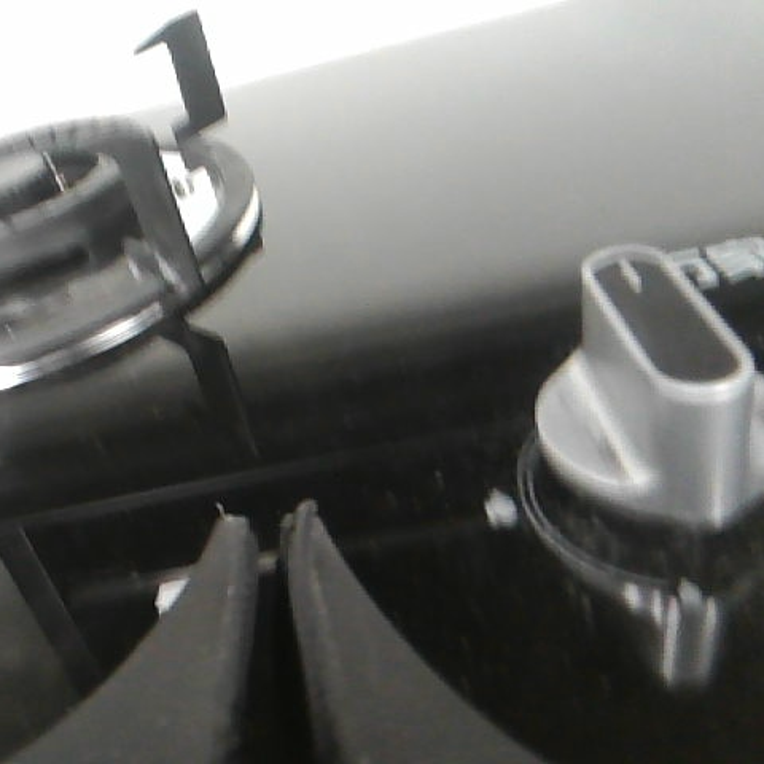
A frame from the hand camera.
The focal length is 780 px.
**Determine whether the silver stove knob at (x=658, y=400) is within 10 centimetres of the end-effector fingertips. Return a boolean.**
True

